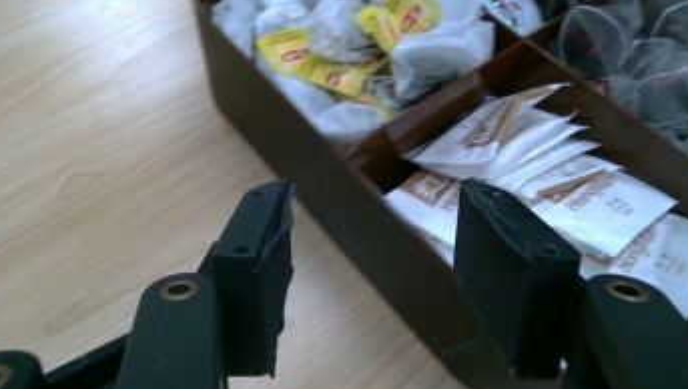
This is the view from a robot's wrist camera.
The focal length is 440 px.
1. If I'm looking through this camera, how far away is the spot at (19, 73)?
about 234 mm
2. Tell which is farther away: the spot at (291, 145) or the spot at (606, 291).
the spot at (291, 145)
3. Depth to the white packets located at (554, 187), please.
about 184 mm
